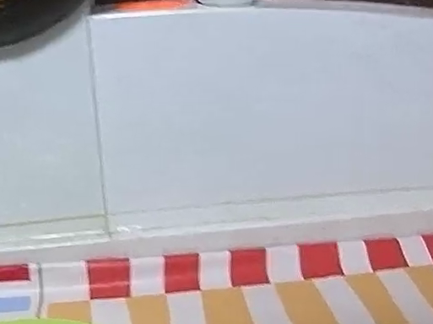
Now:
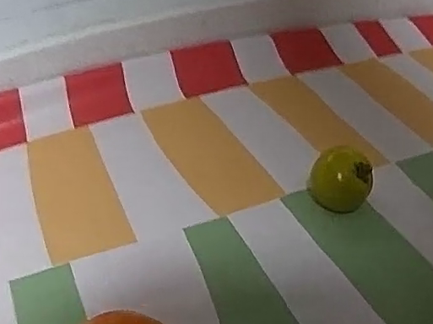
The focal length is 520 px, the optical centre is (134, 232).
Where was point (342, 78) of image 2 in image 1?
[404, 277]
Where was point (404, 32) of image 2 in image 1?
out of view
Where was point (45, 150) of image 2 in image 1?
[213, 297]
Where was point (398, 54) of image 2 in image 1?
out of view
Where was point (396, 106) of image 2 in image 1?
out of view
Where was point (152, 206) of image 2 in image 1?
out of view
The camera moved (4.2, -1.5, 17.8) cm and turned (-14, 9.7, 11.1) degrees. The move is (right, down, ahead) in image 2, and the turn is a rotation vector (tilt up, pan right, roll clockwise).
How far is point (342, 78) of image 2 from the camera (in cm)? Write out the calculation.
Match in image 1: (404, 277)
Lens distortion: too large to triangulate
Depth by eye: about 31.2 cm
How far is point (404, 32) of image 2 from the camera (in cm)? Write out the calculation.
Match in image 1: out of view, so can't triangulate
Depth by eye: about 34.7 cm
